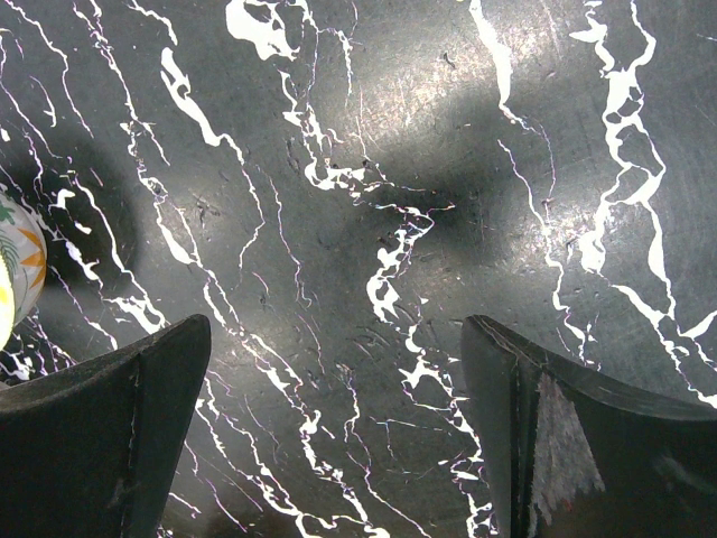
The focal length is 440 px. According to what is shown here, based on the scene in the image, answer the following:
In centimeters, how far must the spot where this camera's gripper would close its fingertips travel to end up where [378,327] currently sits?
10.1

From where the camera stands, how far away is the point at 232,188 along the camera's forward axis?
23.8 centimetres

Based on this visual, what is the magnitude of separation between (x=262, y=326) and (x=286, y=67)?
0.470 ft

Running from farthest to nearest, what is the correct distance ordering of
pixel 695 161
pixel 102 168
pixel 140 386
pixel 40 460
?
pixel 102 168, pixel 695 161, pixel 140 386, pixel 40 460

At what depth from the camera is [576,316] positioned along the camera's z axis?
0.723ft

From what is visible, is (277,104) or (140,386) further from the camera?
(277,104)

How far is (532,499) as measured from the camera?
3.73 inches

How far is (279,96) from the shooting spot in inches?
8.48

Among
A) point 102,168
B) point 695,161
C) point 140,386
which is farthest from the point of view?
point 102,168

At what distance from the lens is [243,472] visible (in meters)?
0.311

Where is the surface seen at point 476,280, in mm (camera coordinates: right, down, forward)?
(60, 4, 226)

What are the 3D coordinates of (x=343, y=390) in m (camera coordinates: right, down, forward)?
(-0.010, 0.071, 0.268)

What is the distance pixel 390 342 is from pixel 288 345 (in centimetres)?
6.2

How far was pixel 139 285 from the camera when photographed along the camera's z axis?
0.274m

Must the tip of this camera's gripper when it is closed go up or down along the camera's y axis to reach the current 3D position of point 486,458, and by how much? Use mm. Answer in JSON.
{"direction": "down", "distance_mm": 37}

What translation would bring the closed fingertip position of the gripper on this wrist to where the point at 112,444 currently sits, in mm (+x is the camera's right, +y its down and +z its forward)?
(-41, 17, -63)

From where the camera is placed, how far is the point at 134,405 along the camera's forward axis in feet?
0.313

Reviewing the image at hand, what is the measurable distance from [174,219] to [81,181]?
0.204 ft

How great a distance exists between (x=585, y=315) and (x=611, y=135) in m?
0.086

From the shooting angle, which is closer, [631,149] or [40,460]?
[40,460]

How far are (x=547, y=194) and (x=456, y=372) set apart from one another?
0.107 meters

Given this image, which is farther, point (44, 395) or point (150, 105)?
point (150, 105)

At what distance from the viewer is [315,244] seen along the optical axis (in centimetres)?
23.9

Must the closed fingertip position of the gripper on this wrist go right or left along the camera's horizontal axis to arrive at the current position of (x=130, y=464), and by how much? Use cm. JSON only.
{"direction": "left", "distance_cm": 4.1}

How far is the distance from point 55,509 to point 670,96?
0.237 meters

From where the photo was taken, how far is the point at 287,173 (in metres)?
0.228

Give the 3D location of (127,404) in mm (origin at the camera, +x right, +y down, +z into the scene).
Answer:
(-49, 28, 92)
